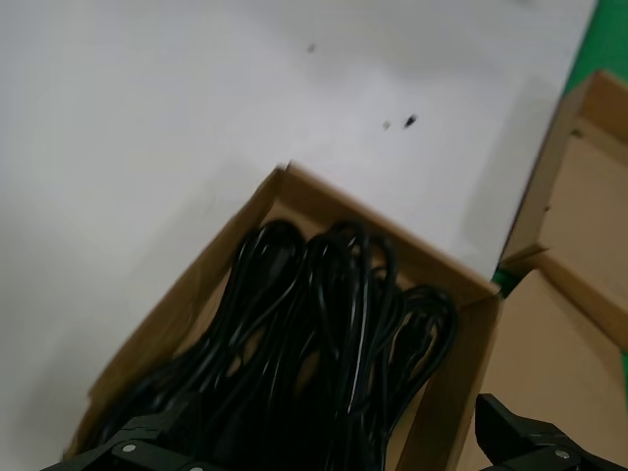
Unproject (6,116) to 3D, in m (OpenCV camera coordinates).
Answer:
(-0.233, -0.091, 0.285)

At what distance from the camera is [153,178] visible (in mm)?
295

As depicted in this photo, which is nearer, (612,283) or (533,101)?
(612,283)

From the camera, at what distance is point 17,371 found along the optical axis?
0.758ft

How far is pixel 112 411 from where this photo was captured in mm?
204

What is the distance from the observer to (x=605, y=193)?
0.395 metres

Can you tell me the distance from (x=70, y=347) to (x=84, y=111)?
0.182 metres

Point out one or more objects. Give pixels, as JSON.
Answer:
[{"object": "cords", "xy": [314, 314]}]

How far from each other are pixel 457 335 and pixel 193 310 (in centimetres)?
19.3

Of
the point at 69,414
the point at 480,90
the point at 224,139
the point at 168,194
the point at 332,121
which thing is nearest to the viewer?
the point at 69,414

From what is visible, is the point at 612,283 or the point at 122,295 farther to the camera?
the point at 612,283

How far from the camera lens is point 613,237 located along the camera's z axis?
376mm

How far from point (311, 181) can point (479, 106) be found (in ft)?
0.806

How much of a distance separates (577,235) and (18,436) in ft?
1.525

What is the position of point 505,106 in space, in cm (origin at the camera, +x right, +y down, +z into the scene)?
(20.4, -14.2, 41.0)

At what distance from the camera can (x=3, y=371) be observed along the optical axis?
0.229m

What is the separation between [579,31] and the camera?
19.06 inches

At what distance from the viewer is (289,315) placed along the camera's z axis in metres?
0.255
